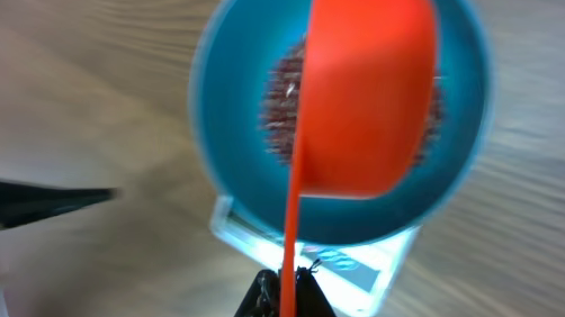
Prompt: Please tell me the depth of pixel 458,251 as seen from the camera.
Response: Around 263 mm

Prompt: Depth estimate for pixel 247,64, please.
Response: Around 252 mm

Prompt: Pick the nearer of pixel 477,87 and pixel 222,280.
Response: Pixel 477,87

